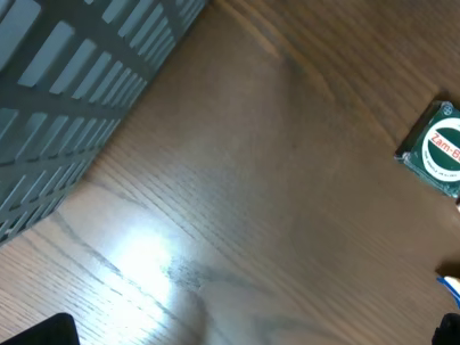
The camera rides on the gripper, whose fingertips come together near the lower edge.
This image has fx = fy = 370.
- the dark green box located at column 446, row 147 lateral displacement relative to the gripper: 172 millimetres to the right
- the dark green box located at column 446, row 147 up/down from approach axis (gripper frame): 25 millimetres down
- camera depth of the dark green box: 327 millimetres
